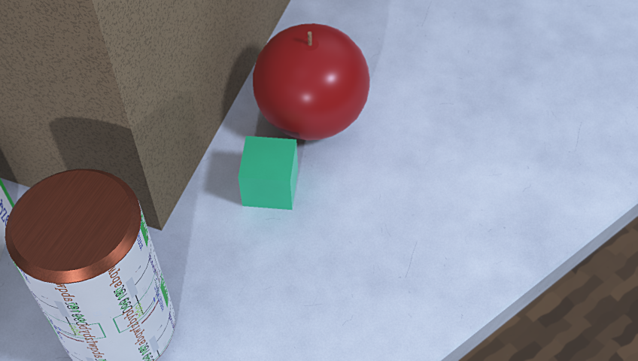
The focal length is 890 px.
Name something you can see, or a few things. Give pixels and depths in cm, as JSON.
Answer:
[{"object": "can", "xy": [92, 266], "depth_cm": 41.9}]

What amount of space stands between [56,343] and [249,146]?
0.548 feet

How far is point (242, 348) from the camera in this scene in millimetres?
525

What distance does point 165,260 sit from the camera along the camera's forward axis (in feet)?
1.837

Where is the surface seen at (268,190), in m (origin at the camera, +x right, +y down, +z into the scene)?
(-0.032, 0.006, 0.564)

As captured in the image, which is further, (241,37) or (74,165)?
(241,37)

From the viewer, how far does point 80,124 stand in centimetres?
50.2

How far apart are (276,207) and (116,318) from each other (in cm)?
15.3

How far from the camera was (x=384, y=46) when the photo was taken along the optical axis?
662 millimetres

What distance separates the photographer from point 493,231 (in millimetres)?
569

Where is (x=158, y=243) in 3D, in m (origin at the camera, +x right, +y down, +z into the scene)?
(-0.102, 0.040, 0.567)

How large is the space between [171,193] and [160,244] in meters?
0.033

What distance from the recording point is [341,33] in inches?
22.90

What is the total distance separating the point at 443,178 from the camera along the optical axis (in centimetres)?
59.3

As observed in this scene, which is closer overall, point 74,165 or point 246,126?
point 74,165

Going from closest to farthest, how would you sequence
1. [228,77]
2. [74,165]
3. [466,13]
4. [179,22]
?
[179,22] → [74,165] → [228,77] → [466,13]

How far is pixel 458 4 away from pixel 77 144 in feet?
1.046

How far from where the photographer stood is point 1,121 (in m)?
0.534
